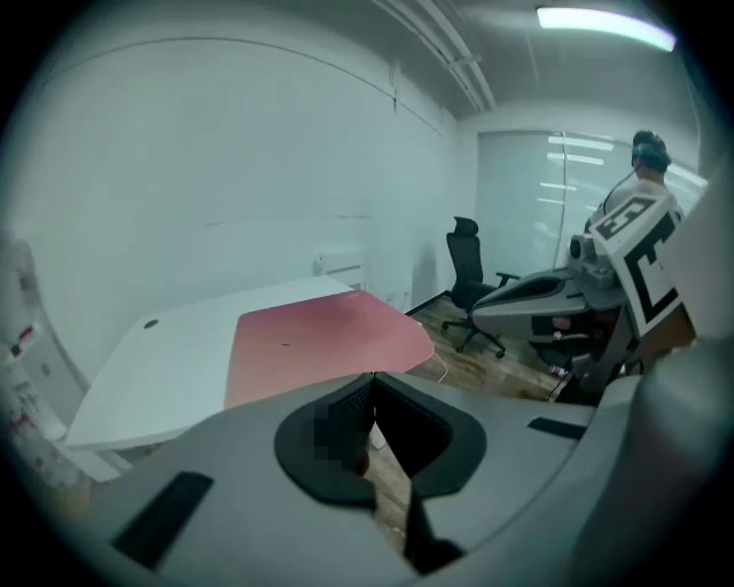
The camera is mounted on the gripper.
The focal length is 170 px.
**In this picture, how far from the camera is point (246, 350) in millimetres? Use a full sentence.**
The picture puts point (246, 350) at a depth of 318 millimeters.

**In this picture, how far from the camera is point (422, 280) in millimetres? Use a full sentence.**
The picture puts point (422, 280) at a depth of 1878 millimeters.

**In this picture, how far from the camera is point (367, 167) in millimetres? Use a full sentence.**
The picture puts point (367, 167) at a depth of 1020 millimeters.

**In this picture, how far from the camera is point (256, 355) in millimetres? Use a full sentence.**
The picture puts point (256, 355) at a depth of 305 millimeters.

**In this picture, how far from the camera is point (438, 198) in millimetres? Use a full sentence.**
The picture puts point (438, 198) at a depth of 1660 millimeters.

